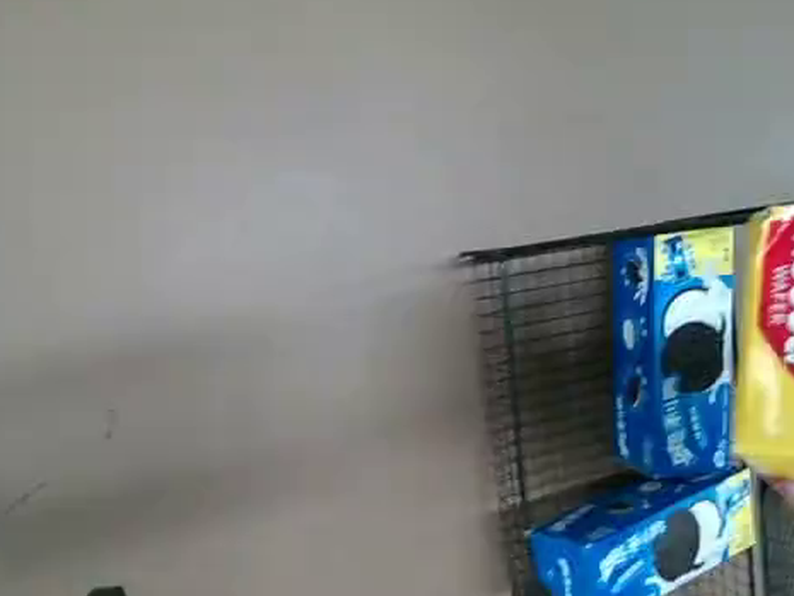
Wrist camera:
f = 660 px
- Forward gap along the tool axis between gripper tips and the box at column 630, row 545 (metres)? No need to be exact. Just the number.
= 0.26
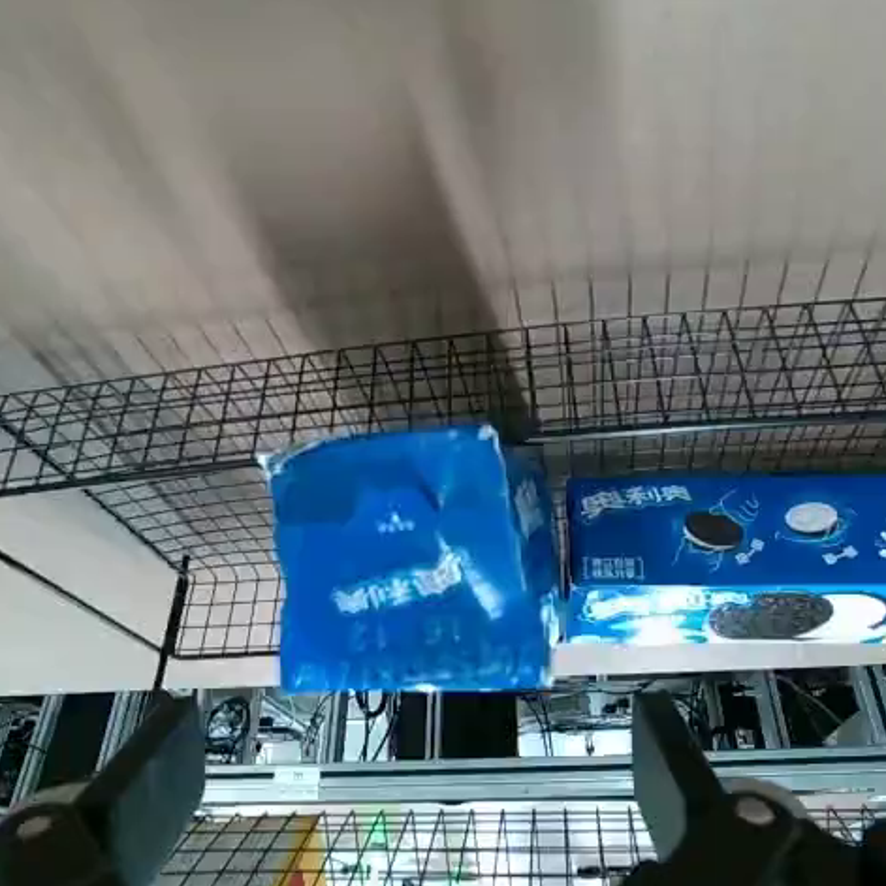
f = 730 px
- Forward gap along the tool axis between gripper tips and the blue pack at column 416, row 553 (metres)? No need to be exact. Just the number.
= 0.05
